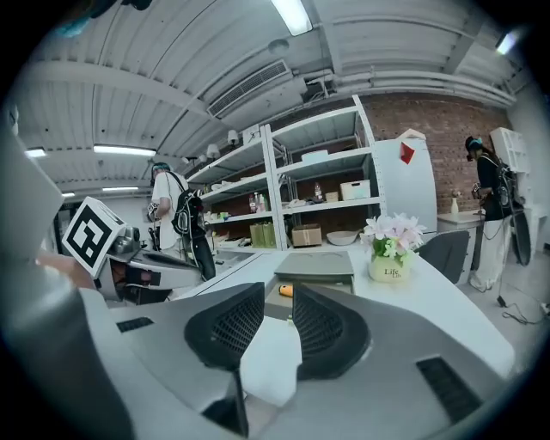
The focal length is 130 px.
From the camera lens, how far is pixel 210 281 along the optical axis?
462 mm

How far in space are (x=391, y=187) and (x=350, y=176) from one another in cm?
67.7

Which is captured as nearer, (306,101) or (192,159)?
(306,101)

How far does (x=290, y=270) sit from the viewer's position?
39.7 cm

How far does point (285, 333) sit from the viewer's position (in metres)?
0.21

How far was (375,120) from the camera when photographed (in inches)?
48.65

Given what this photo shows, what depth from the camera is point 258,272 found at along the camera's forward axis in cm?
51.3

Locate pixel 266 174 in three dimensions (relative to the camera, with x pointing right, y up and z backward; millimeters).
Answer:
(-100, 476, -1322)

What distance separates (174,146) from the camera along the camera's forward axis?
89.82 inches

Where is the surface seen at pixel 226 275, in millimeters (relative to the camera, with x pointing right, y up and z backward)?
(-213, -238, -511)

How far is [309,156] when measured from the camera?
1.11 metres

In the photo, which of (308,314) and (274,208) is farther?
(274,208)

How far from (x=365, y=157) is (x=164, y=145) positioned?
366.6cm

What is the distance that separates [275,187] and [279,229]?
17.24 inches

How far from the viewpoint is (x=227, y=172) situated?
85.00 inches

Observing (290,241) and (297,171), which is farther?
(290,241)

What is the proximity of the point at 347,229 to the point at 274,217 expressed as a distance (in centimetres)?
99.5

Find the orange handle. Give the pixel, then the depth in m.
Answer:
(285, 291), 0.325 m
